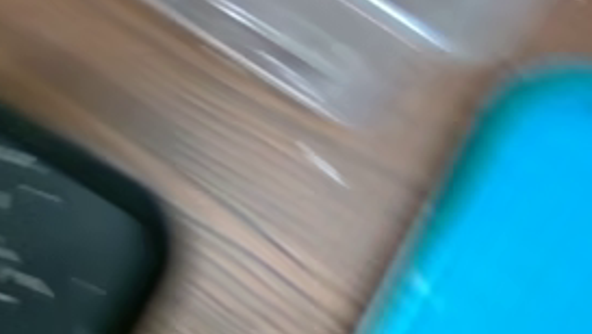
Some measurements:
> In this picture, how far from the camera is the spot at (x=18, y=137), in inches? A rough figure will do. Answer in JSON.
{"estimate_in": 10}
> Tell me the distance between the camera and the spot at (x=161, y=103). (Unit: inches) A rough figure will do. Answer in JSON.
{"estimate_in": 11}
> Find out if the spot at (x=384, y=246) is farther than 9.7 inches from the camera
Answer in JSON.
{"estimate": true}
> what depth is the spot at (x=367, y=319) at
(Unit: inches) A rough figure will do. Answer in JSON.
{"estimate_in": 12}
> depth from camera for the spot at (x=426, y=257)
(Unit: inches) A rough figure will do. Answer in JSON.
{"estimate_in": 12}
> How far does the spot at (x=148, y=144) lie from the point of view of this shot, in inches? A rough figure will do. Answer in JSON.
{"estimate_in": 11}
